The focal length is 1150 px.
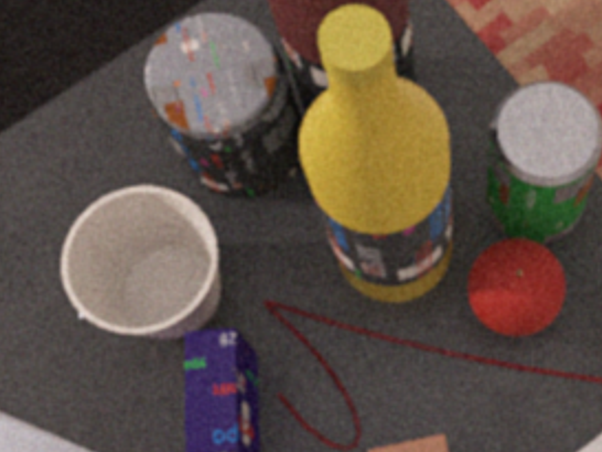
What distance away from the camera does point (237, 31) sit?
0.70m

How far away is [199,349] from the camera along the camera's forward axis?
0.68 meters

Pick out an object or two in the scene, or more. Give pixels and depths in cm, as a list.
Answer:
- jar (226, 104): 68.4 cm

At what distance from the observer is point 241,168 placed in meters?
0.73

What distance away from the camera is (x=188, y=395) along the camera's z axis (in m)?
0.67

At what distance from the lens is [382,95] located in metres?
0.51

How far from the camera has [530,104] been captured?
0.65m

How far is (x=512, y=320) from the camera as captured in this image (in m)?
0.69

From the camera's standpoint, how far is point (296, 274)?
767mm

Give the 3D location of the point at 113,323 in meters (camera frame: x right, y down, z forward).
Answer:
(-0.109, 0.058, 0.710)

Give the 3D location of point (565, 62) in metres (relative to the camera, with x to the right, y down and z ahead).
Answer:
(0.388, -0.242, 1.657)
